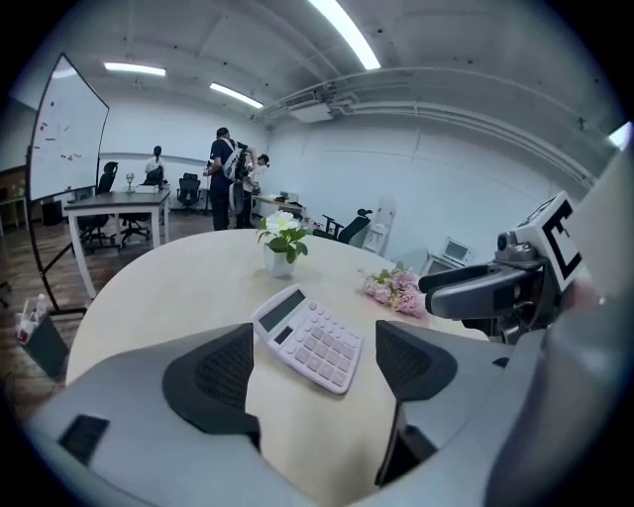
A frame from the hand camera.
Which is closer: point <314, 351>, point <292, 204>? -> point <314, 351>
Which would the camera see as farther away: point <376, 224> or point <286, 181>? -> point <286, 181>
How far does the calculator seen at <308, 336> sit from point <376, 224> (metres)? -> about 2.52 metres
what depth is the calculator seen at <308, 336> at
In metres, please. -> about 0.20 metres
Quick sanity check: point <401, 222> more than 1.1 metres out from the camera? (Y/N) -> Y
